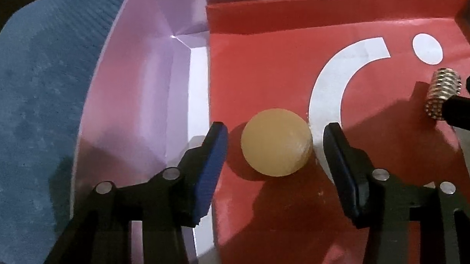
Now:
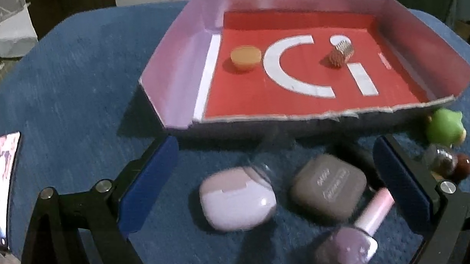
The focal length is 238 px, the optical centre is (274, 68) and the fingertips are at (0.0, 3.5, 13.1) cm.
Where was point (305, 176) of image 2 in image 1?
out of view
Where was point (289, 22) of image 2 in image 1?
[338, 11]
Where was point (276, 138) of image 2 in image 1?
out of view
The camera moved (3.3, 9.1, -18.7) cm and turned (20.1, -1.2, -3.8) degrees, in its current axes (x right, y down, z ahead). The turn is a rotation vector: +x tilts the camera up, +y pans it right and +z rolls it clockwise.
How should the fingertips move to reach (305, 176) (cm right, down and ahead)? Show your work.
In image 1: out of view, so can't triangulate
Depth ~ 16.0 cm
Right of the camera ~ 2.3 cm
Down from the camera ~ 7.9 cm
From the fingertips = (right, down, depth) - fingertips = (2.3, 7.9, 16.0) - (0.0, 3.5, 13.1) = (2.3, 4.4, 2.9) cm
Between the fingers? no
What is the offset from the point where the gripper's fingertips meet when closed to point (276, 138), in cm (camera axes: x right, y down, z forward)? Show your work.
In image 1: out of view, so can't triangulate
Depth ~ 19.4 cm
Right of the camera ~ 0.2 cm
Down from the camera ~ 5.9 cm
From the fingertips = (right, down, depth) - fingertips = (0.2, 5.9, 19.4) - (0.0, 3.5, 13.1) = (0.2, 2.4, 6.3) cm
Between the fingers? no
